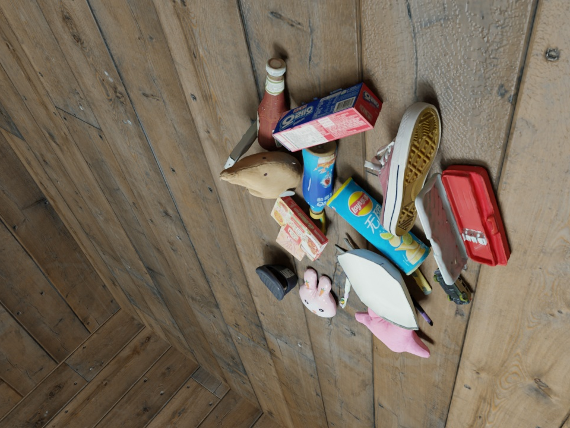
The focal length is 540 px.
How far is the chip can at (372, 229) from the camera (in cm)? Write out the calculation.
Edge pixels: (337, 190), (422, 263)
True size parallel to the image plane ≈ 21.6 cm
Size in the image = √((422 − 337)² + (263 − 190)²) = 112 px
Depth = focal length × true size / size in the image = 540 × 21.6 / 112 = 104.1 cm
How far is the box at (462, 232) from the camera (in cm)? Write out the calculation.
Edge pixels: (454, 165), (491, 266)
True size parallel to the image plane ≈ 17.6 cm
Size in the image = √((491 − 454)² + (266 − 165)²) = 108 px
Depth = focal length × true size / size in the image = 540 × 17.6 / 108 = 88.0 cm
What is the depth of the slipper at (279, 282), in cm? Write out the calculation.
Edge pixels: (257, 267), (283, 298)
True size parallel to the image plane ≈ 11.4 cm
Size in the image = √((283 − 257)² + (298 − 267)²) = 40 px
Depth = focal length × true size / size in the image = 540 × 11.4 / 40 = 153.9 cm
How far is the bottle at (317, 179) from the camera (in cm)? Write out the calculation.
Edge pixels: (319, 145), (319, 219)
True size parallel to the image plane ≈ 14.7 cm
Size in the image = 219 − 145 = 74 px
Depth = focal length × true size / size in the image = 540 × 14.7 / 74 = 107.3 cm
